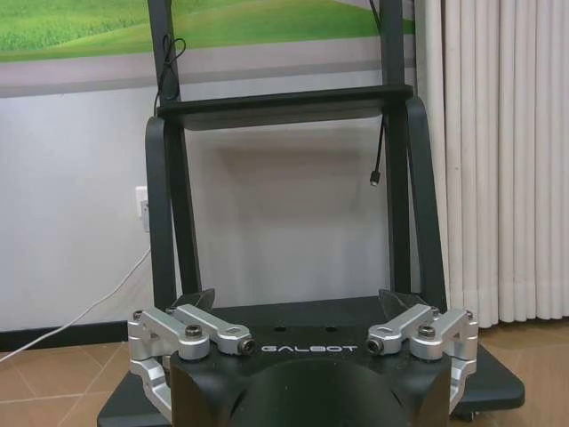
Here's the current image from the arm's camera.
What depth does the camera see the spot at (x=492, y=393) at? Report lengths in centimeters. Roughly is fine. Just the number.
55
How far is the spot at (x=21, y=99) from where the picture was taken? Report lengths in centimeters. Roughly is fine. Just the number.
90
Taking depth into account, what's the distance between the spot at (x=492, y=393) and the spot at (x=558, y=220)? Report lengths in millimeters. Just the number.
534
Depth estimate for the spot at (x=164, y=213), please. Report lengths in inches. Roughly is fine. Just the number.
27
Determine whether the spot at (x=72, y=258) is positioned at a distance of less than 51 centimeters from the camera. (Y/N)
N
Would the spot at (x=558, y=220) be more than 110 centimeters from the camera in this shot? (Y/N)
N
